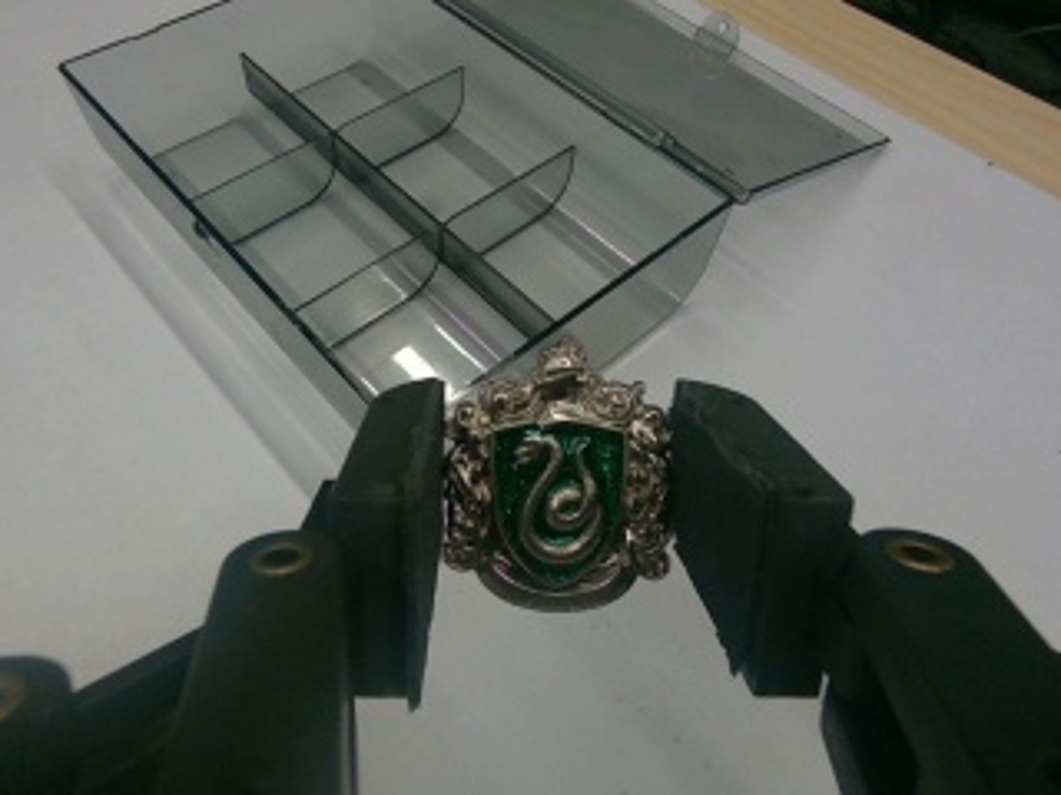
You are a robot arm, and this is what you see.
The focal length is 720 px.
The span of the silver crest badge seen at 558,455 from edge to edge is 27 mm.
Of the hinged lid seen at 661,74 and the silver crest badge seen at 558,455, the camera is farther from the hinged lid.
